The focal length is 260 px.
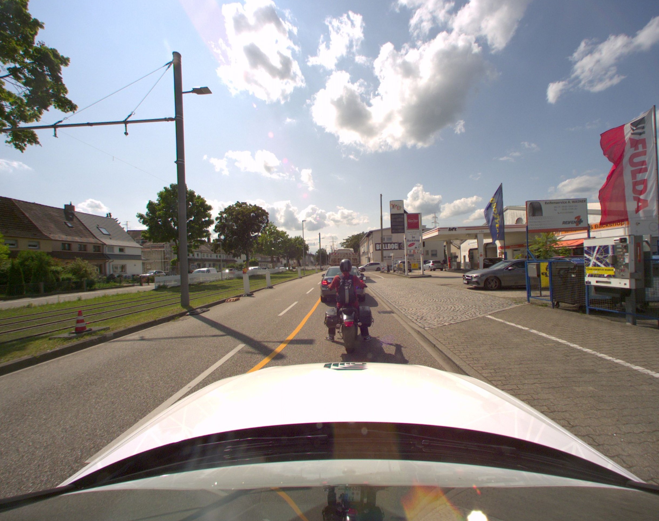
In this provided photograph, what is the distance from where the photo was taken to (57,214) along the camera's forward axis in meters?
36.1

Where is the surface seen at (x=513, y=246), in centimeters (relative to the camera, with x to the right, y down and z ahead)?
(2420, -184, 3308)

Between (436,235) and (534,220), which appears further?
(436,235)

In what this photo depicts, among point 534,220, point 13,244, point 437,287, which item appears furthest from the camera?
point 13,244

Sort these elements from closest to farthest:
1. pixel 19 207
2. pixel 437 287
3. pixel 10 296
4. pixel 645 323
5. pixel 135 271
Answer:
pixel 645 323, pixel 437 287, pixel 10 296, pixel 19 207, pixel 135 271

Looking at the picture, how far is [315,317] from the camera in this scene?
24.9ft

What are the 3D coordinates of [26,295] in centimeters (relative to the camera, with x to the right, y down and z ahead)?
(-2218, 253, 2026)

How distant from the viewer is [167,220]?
80.0ft

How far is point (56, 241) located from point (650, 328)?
46809mm

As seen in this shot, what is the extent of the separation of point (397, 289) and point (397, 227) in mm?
12861

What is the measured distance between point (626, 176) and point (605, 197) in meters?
0.78

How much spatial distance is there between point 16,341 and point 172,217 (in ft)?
66.0

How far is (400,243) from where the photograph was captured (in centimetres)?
4894

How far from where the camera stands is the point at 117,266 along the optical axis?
40.1m

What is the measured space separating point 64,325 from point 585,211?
16.6m

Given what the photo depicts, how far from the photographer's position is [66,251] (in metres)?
33.2

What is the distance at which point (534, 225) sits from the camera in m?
7.94

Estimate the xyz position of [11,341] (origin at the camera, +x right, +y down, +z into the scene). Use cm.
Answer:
(-747, 190, 651)

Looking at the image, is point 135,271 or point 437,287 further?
point 135,271

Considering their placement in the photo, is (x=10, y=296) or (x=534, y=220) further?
(x=10, y=296)

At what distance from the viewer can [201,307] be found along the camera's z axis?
10.6 meters

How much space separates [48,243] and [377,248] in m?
44.8

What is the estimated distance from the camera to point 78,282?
80.8ft
